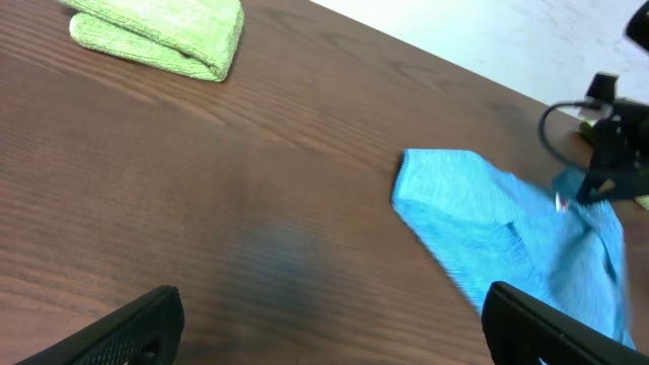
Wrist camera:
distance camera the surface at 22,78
25.4 centimetres
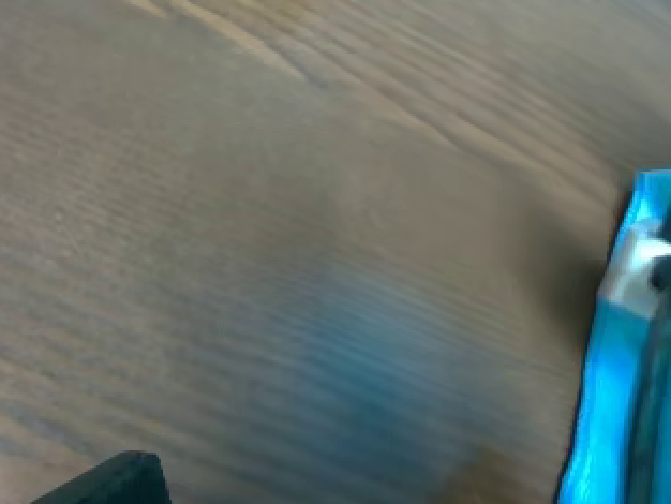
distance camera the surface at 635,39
42.5 centimetres
